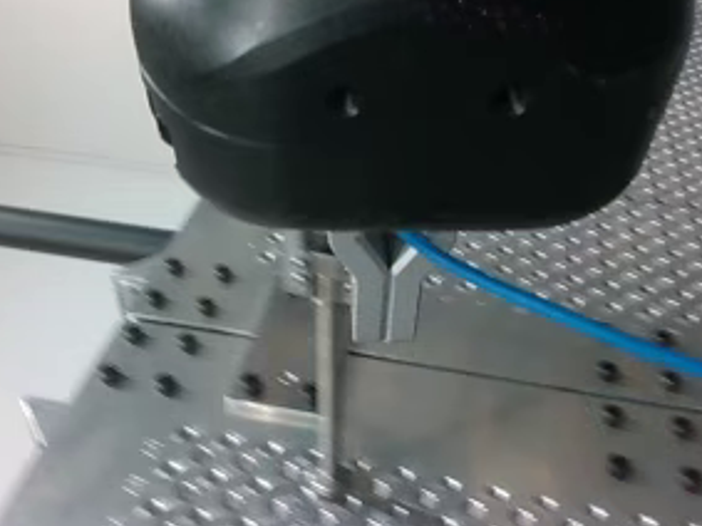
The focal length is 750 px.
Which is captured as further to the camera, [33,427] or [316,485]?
[33,427]

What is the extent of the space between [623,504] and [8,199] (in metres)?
1.718

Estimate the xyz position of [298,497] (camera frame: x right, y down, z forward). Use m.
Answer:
(-0.022, 0.100, 0.321)

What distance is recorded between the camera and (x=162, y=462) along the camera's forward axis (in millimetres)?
332

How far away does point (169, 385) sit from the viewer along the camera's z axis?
1.197ft

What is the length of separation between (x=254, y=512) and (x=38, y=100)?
5.618 ft

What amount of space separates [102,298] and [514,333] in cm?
125.1

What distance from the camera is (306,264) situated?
0.260 m

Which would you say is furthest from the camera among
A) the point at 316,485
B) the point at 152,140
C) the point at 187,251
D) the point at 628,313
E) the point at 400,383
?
the point at 152,140

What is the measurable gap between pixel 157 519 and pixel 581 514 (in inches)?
6.97

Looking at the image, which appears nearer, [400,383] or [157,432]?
[157,432]

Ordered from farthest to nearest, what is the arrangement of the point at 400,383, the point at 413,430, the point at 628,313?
the point at 628,313 → the point at 400,383 → the point at 413,430

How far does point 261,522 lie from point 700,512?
184 mm

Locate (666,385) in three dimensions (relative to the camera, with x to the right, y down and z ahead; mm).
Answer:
(156, 61, 381)

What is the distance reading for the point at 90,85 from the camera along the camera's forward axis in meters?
1.744

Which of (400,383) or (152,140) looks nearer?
(400,383)

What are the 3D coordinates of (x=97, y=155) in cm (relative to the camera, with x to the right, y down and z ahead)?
(-63.0, -26.9, 186.5)

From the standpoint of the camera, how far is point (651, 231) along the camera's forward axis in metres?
0.487

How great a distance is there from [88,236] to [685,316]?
38.1cm

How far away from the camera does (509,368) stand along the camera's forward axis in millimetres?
386

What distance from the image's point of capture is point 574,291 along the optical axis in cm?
43.8

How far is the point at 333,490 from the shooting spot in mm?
322

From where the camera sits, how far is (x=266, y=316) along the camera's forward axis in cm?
40.6
